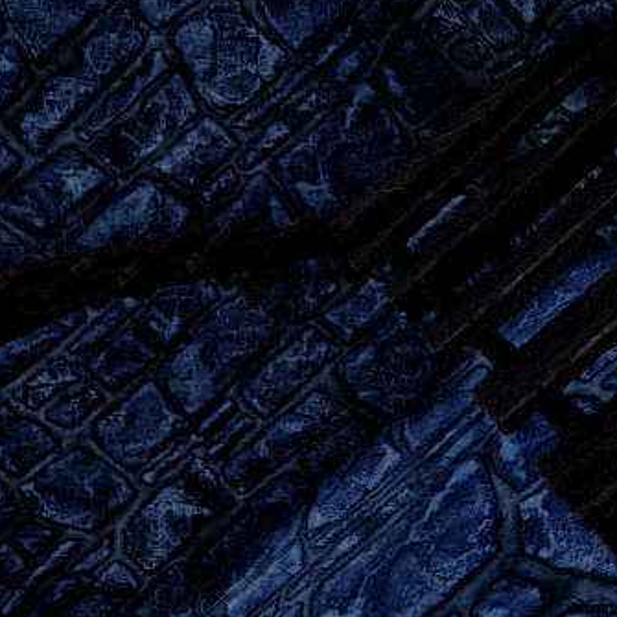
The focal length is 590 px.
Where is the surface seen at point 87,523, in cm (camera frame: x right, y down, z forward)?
(-198, 194, 559)

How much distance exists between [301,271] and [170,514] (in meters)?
2.53

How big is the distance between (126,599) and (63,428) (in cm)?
173

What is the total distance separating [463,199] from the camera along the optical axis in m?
5.04

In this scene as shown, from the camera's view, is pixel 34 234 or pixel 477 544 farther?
pixel 34 234

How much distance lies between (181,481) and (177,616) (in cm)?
121

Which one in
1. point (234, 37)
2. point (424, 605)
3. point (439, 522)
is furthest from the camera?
point (234, 37)

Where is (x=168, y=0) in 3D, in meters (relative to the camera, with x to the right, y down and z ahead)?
(-1.12, -2.51, 4.77)

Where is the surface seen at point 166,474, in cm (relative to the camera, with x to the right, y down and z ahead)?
(-126, 148, 550)

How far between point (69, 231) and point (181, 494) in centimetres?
253

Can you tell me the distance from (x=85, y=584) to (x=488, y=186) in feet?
16.9

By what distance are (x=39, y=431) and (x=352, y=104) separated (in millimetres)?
3956

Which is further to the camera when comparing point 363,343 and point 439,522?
point 363,343

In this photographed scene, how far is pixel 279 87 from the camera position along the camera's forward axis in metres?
4.88

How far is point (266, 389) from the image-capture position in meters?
5.36

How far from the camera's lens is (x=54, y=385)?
535cm

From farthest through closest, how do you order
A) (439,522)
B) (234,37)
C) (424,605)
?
1. (234,37)
2. (439,522)
3. (424,605)

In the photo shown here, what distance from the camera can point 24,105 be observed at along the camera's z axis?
492cm

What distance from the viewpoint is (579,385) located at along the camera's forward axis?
11.9ft

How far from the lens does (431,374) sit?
5.33 metres

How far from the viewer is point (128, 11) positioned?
15.7 feet

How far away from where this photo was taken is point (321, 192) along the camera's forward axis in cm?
504

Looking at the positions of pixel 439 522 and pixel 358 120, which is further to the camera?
pixel 358 120
